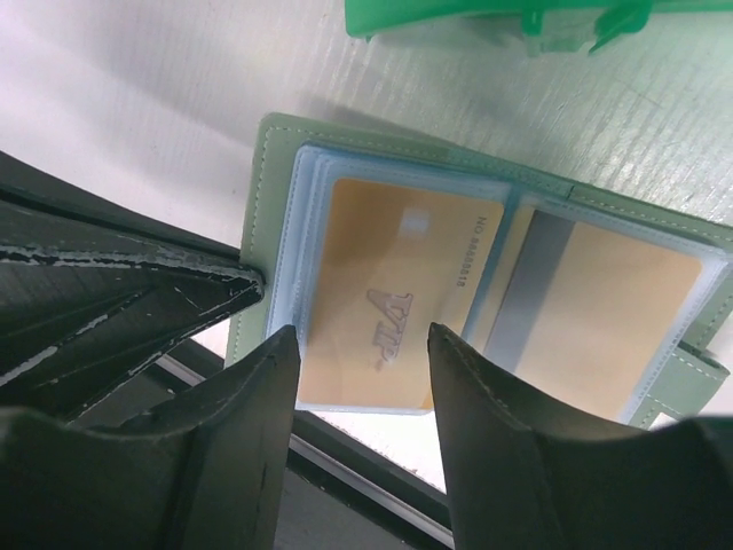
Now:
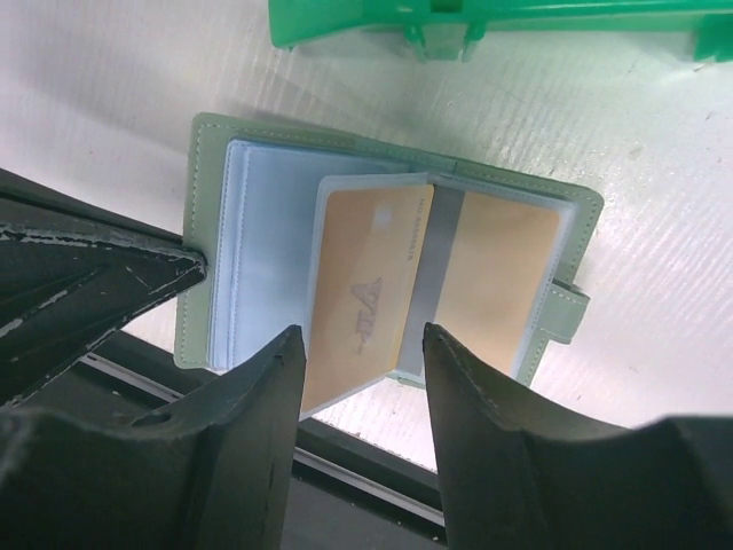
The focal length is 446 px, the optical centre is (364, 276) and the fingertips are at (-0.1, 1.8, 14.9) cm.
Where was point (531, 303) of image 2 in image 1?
[646, 366]
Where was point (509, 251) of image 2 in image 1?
[621, 298]
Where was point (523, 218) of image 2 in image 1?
[651, 262]
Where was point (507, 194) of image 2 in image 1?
[633, 230]
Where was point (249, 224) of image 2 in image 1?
[313, 243]
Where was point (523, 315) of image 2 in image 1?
[632, 379]
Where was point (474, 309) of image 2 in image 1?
[567, 362]
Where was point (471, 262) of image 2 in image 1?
[570, 308]
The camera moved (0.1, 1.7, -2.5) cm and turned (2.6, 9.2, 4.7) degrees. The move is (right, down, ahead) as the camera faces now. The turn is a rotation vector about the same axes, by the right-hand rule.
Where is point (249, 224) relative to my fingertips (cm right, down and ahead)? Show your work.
Match in image 1: (313, 243)
Lens distortion: small
With the camera's turn undone = (313, 243) rotated by (-2.6, -9.2, -4.7) degrees = (237, 270)
Disparity in y = 270 - 224 = 46 px
Pixels from centre = 270 - 276 = -6 px
Depth = (focal length * move down - pixels from centre * move ahead) / disparity = (446 * 1.7 - (-6) * (-2.5)) / 46 = (758.2 - 15) / 46 = 743.2 / 46 = 16.2 cm
Right of the camera = (x - centre x) * depth / focal length = (249 - 364) * 16.2 / 446 = -4.2 cm
Down from the camera = (y - centre y) * depth / focal length = (224 - 276) * 16.2 / 446 = -1.9 cm
Offset = (right, down, depth) - fingertips = (-4.2, -1.9, 16.2) - (-0.1, 1.8, 14.9) = (-4.1, -3.7, 1.3) cm
If I closed now, would that point be between the fingertips? no
